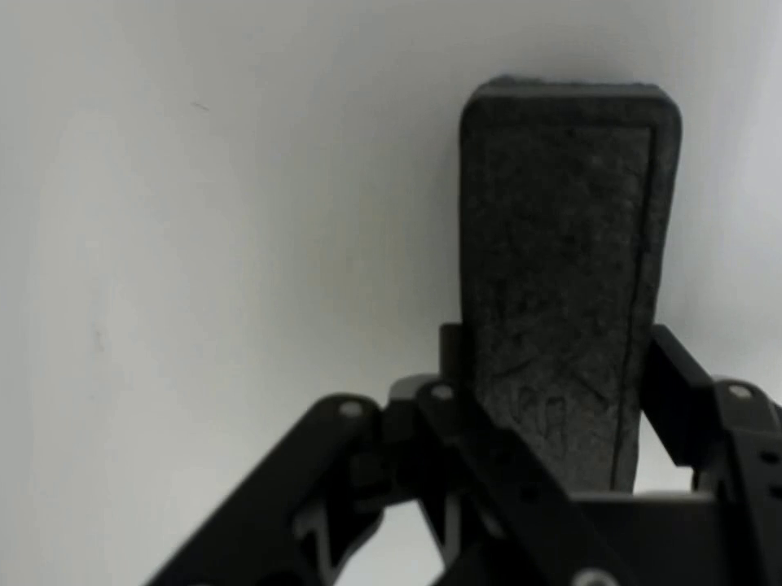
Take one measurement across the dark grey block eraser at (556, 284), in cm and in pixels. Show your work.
Actual span ≈ 4.7 cm
Endpoints: (461, 281), (657, 289)
Apparent span = √((657 - 461)² + (289 - 281)²) = 196 px
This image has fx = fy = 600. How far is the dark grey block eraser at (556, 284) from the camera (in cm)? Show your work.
Distance = focal length · actual span / apparent span = 600 · 4.7 / 196 = 14.4 cm
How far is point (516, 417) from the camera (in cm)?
15.7
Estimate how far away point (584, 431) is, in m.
0.156
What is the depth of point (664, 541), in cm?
8.6
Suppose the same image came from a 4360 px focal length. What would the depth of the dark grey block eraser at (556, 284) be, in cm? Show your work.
Distance = focal length · actual span / apparent span = 4360 · 4.7 / 196 = 104.6 cm
